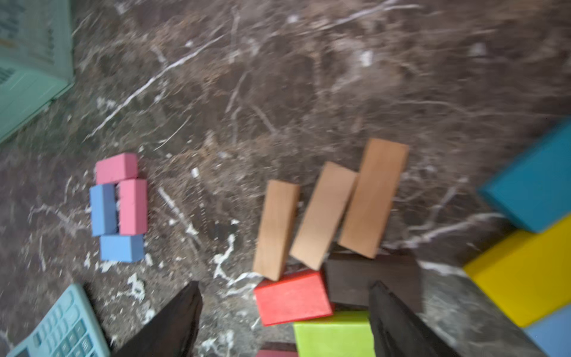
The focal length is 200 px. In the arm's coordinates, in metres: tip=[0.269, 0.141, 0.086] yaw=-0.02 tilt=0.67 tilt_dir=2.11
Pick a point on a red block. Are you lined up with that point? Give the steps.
Red block: pixel (291, 298)
Going straight down, the gripper lands at: (316, 258)
Gap right in the picture ~ -0.020 m
Gap up in the picture ~ -0.031 m
Picture right, in the arm's axes = (cos(yaw), sin(yaw)) = (cos(-0.02), sin(-0.02)) = (1.000, -0.020)
Picture up, in the arm's axes = (-sin(yaw), cos(yaw)) = (0.020, 1.000)
Move = gap right * picture right + gap up * picture up = -0.020 * (1.000, -0.020) + (-0.031) * (0.020, 1.000) = (-0.021, -0.031) m
New position = tip + move = (0.269, 0.141) + (-0.021, -0.031) = (0.248, 0.110) m
Length of the move = sqrt((-0.021)**2 + (-0.031)**2) = 0.037 m
Lined up (within 0.02 m)? 0.037 >= 0.02, so no
